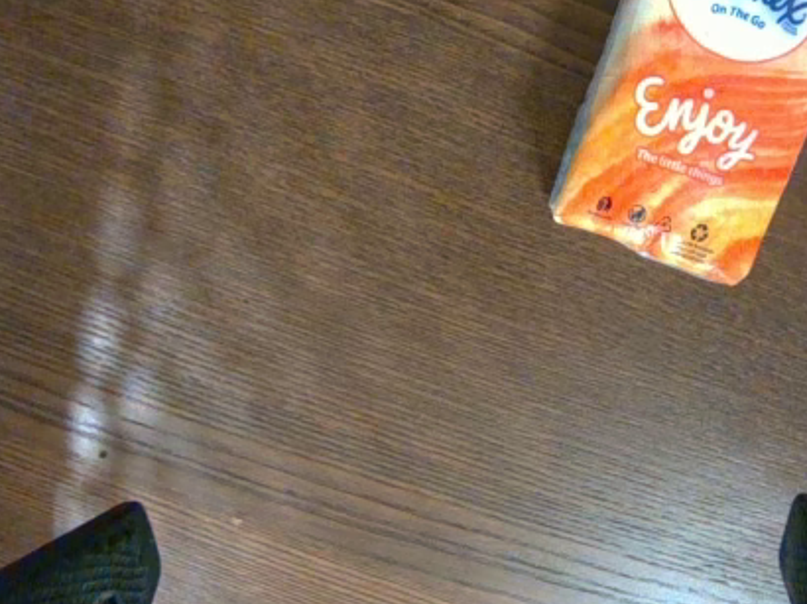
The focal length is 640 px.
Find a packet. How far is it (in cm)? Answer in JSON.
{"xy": [733, 24], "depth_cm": 14.1}
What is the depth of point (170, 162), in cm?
19.5
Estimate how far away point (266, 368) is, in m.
0.21
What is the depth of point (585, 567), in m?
0.21
